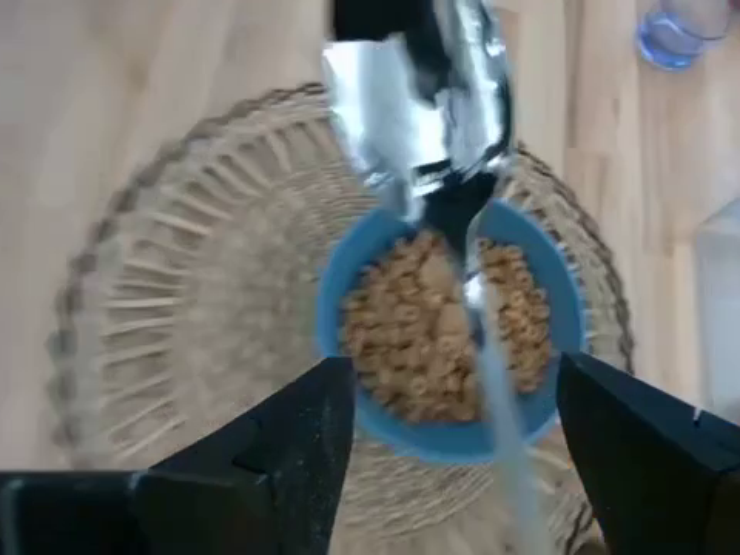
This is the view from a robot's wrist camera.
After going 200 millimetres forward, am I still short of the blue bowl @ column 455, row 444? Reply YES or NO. NO
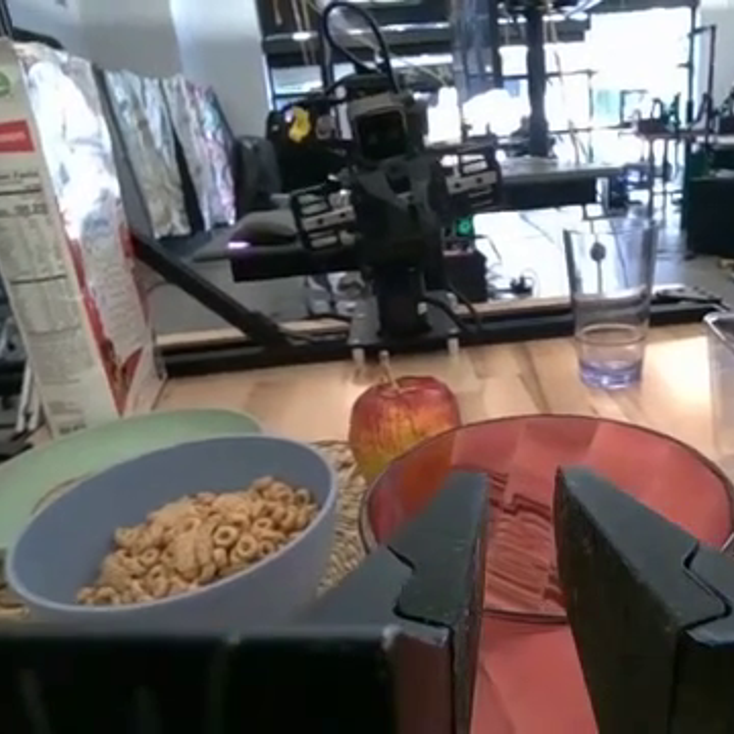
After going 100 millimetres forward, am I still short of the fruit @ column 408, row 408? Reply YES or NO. YES
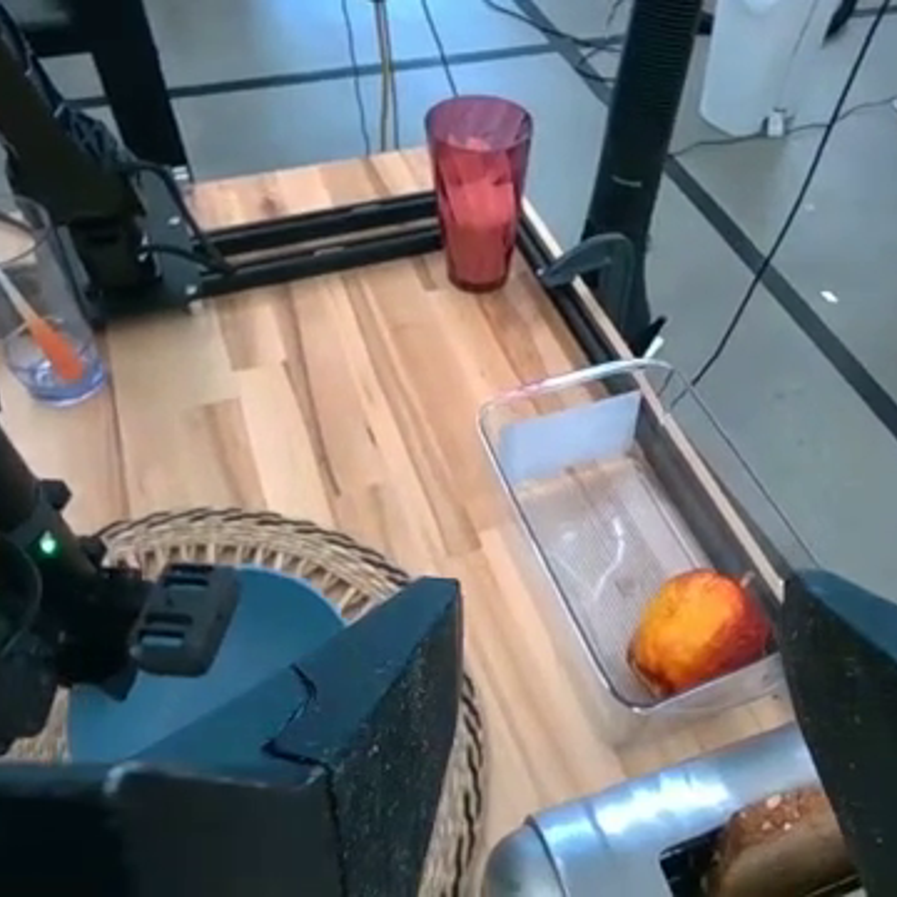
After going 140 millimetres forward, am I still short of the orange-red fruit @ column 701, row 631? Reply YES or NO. YES
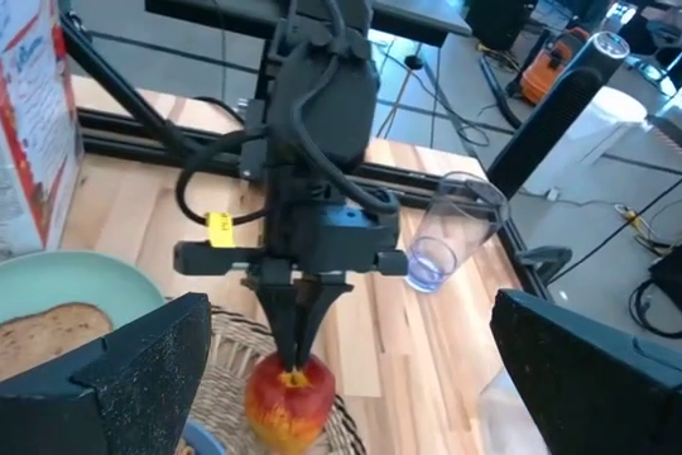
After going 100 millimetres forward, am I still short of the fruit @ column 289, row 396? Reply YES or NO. YES
